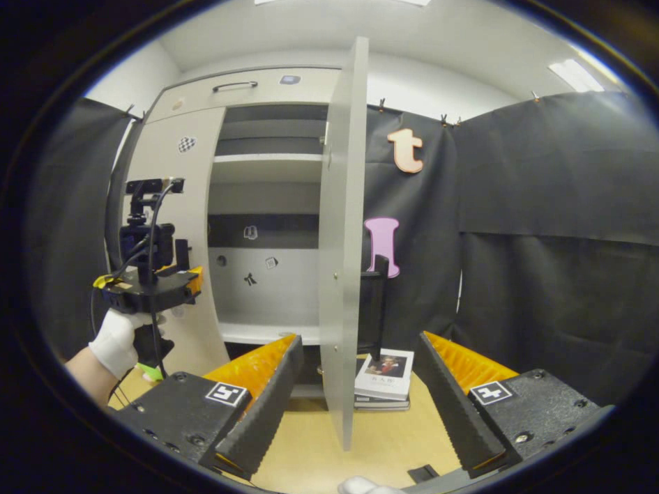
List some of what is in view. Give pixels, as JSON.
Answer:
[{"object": "lit panel", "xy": [576, 75]}, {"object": "white ceiling", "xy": [326, 31]}, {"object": "tabletop", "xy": [319, 456]}, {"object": "tan floor", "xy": [389, 442]}]

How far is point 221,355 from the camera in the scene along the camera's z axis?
42.9 centimetres

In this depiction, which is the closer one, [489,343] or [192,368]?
[192,368]

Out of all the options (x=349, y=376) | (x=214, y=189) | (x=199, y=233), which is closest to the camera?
(x=349, y=376)

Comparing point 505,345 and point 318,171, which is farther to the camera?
point 505,345

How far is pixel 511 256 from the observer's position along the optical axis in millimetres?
708

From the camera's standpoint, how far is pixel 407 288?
100.5 centimetres

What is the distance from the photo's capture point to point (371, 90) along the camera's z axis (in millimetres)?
945

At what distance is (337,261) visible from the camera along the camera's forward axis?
0.207 m

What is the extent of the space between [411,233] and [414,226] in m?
0.048

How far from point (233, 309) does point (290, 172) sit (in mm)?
572

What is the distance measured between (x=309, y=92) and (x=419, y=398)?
39.17 inches

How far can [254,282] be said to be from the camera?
0.741 meters

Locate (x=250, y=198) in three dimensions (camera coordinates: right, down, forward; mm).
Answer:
(-264, -182, 694)

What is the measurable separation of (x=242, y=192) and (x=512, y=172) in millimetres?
1074

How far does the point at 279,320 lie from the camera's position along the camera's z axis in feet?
2.274

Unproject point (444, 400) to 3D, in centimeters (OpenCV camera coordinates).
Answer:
(5.2, 8.4, 7.2)

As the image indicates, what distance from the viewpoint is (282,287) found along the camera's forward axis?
75.5 cm
